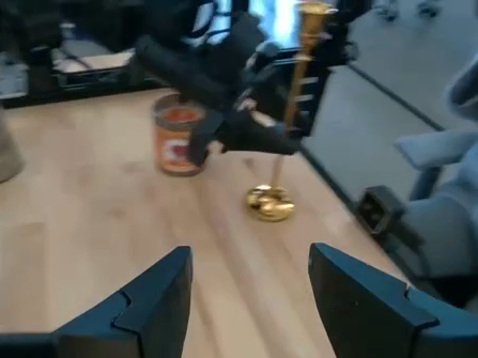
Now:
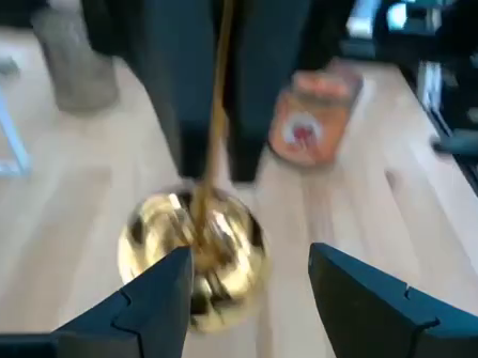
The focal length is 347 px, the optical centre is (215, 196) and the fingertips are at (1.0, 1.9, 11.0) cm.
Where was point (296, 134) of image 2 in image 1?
[175, 153]
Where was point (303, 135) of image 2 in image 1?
[180, 152]
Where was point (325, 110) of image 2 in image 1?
[190, 131]
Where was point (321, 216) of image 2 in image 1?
[209, 204]
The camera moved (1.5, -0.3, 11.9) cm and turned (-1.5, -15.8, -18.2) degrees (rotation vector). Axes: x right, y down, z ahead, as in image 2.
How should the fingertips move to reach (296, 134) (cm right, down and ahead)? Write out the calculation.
In image 1: (175, 153)
Lens distortion: small
Without the rotation = (175, 153) rotated by (1.5, 15.8, 18.2) degrees = (287, 148)
Disparity in y = 148 - 134 = 14 px
Pixels from centre = 148 - 196 = -48 px
Depth = (focal length * move down - pixels from centre * move ahead) / disparity = (347 * (-0.3) - (-48) * 11.9) / 14 = (-104.1 - (-571.2)) / 14 = 467.1 / 14 = 33.4 cm
Right of the camera = (x - centre x) * depth / focal length = (296 - 215) * 33.4 / 347 = 7.8 cm
Down from the camera = (y - centre y) * depth / focal length = (134 - 196) * 33.4 / 347 = -6.0 cm
From the fingertips = (right, down, depth) - fingertips = (7.8, -6.0, 33.4) - (1.0, 1.9, 11.0) = (6.8, -7.9, 22.4) cm
Between the fingers? no
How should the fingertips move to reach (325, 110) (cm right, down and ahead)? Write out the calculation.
In image 1: (190, 131)
Lens distortion: small
Without the rotation = (190, 131) rotated by (1.5, 15.8, 18.2) degrees = (309, 131)
Disparity in y = 131 - 110 = 21 px
Pixels from centre = 131 - 196 = -65 px
Depth = (focal length * move down - pixels from centre * move ahead) / disparity = (347 * (-0.3) - (-65) * 11.9) / 21 = (-104.1 - (-773.5)) / 21 = 669.4 / 21 = 31.9 cm
Right of the camera = (x - centre x) * depth / focal length = (325 - 215) * 31.9 / 347 = 10.1 cm
Down from the camera = (y - centre y) * depth / focal length = (110 - 196) * 31.9 / 347 = -7.9 cm
From the fingertips = (right, down, depth) - fingertips = (10.1, -7.9, 31.9) - (1.0, 1.9, 11.0) = (9.1, -9.8, 20.9) cm
Between the fingers? no
